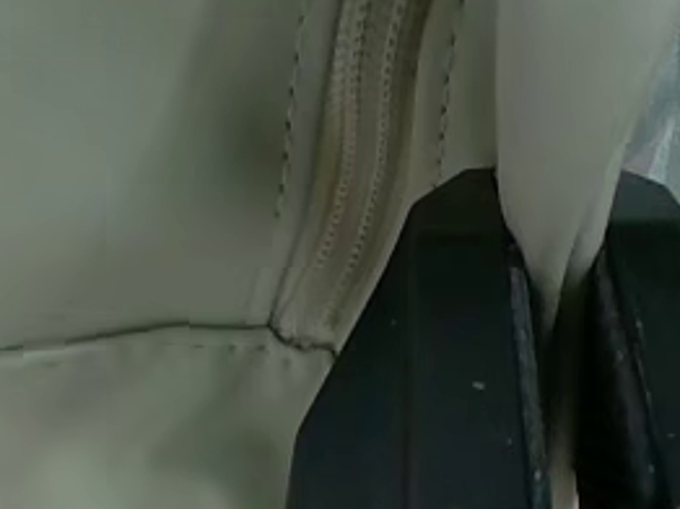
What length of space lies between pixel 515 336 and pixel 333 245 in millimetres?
53

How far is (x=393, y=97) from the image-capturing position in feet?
0.338

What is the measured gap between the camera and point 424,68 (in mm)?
100

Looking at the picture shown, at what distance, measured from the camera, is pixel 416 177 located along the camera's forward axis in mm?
107

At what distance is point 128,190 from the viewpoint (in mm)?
114

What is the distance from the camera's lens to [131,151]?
11.1cm

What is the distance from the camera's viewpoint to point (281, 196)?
11.5 cm

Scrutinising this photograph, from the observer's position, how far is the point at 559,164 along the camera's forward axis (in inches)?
2.85

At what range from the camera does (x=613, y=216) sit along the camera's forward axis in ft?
0.240

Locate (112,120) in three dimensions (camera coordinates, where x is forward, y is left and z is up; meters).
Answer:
(0.110, 0.024, 0.014)

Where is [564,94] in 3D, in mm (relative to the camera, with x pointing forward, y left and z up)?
(71, -16, 11)

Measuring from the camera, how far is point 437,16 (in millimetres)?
96

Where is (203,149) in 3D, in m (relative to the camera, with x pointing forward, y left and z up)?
(0.112, 0.014, 0.012)
